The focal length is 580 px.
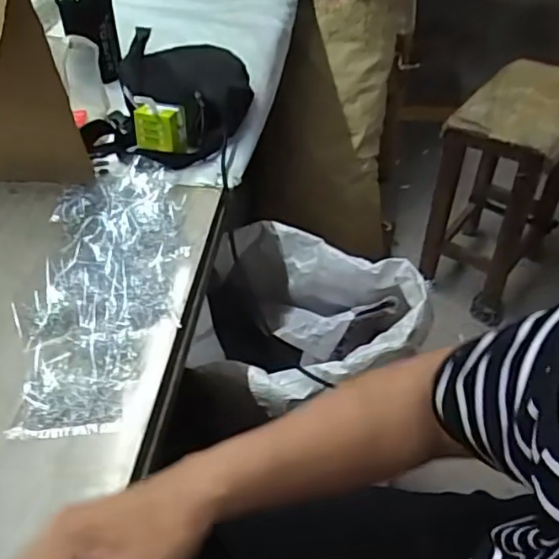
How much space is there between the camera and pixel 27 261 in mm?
609

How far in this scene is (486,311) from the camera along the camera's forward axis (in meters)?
1.646

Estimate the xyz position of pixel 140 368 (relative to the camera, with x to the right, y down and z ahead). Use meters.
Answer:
(-0.127, 0.081, 0.510)

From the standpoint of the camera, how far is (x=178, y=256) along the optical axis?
2.030ft

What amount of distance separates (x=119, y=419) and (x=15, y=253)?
0.264m

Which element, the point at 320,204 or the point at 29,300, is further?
the point at 320,204

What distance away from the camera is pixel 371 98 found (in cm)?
167.8

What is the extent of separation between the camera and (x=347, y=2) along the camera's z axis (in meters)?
1.597

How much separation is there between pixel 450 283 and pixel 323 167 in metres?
0.528

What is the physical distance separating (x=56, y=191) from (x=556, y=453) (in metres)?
0.635

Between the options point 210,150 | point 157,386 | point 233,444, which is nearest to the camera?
point 233,444

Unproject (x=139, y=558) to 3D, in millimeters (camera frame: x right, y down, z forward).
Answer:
(-75, 149, 295)

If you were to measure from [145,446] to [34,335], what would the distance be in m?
0.166

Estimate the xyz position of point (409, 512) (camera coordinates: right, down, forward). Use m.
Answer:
(0.132, 0.240, 0.599)

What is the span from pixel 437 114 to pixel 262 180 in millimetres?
1350

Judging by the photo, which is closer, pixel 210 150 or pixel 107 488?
pixel 107 488

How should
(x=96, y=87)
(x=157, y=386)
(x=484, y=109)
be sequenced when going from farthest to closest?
1. (x=484, y=109)
2. (x=96, y=87)
3. (x=157, y=386)

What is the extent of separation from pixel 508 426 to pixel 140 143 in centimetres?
56.5

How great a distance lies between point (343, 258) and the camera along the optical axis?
2.496ft

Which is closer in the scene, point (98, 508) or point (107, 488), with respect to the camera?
point (98, 508)

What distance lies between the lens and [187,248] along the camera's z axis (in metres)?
0.627

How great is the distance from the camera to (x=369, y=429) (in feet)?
1.323

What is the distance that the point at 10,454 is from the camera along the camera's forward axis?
0.447 meters
